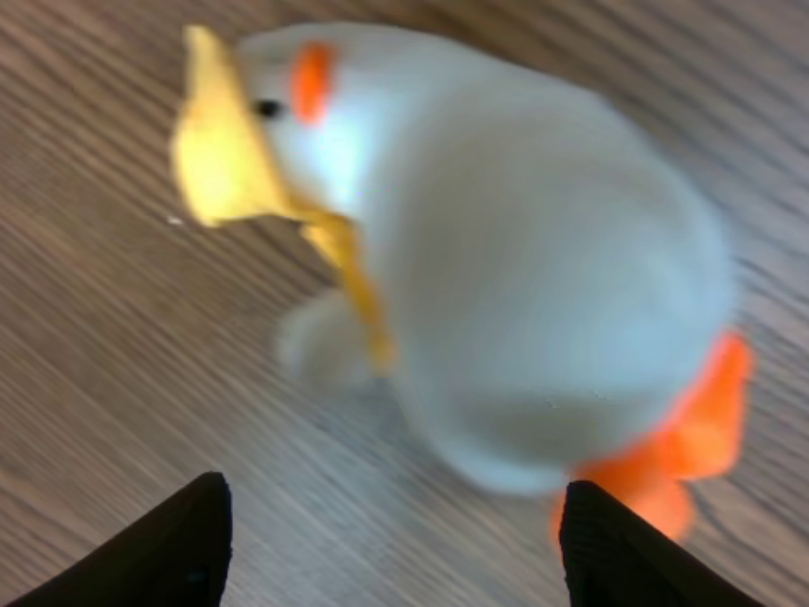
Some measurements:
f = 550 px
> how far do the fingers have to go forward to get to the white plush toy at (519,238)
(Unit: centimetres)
2.5 centimetres.
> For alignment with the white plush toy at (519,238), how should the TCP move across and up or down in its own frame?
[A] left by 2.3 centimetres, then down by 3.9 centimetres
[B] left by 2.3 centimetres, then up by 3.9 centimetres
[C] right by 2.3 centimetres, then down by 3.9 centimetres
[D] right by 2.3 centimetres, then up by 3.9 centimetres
D
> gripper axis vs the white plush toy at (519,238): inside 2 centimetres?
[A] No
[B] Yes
A
